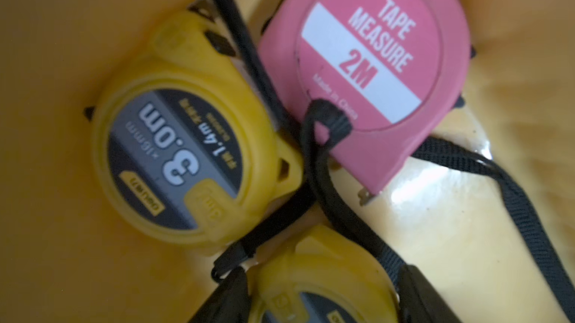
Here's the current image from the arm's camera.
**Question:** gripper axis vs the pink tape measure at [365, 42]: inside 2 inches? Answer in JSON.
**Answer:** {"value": false}

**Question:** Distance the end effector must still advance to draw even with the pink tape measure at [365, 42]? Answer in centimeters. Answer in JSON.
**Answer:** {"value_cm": 1.3}

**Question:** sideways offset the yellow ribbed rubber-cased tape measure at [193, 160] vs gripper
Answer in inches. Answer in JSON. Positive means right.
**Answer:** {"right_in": -1.4}

